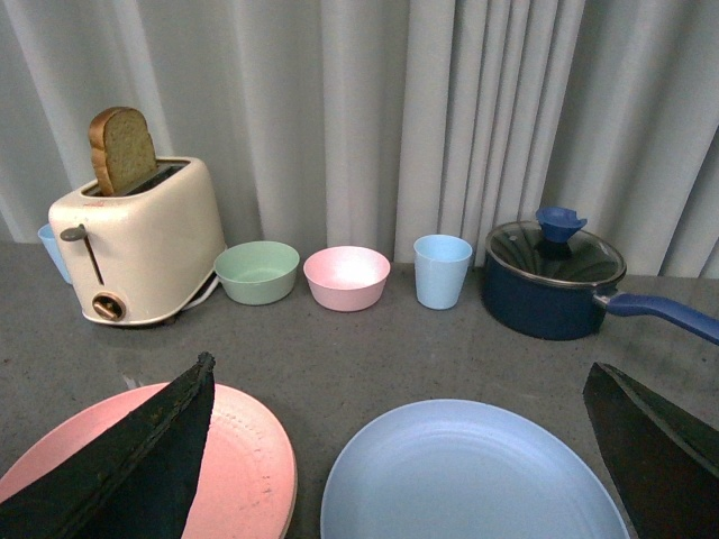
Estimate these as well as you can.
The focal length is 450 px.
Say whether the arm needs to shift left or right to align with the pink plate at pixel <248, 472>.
Left.
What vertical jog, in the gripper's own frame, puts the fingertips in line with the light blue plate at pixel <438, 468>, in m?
0.268 m down.
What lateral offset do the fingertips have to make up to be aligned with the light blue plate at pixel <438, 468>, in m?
0.059 m right.
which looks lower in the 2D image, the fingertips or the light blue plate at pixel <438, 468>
The light blue plate at pixel <438, 468>.
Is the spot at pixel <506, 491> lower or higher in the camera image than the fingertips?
Lower.
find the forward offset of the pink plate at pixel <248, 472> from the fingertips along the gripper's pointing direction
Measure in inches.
Roughly 6.5 in.
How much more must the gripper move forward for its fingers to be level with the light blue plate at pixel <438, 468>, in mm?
Roughly 174 mm.
